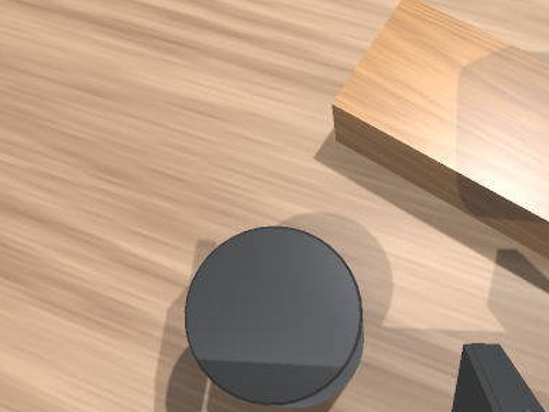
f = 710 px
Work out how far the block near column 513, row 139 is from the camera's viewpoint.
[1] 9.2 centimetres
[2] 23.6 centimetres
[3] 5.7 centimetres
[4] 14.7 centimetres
2
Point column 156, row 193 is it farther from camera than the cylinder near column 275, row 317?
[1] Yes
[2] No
1
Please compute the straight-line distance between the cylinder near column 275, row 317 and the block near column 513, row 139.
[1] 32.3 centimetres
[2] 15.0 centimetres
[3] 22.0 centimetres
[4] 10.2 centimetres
4
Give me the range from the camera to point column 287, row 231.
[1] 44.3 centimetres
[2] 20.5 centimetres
2
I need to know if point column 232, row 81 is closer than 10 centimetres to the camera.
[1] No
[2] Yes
1
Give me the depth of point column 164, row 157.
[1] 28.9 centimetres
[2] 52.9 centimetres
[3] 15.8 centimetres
1
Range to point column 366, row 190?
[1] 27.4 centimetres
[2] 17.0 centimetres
1
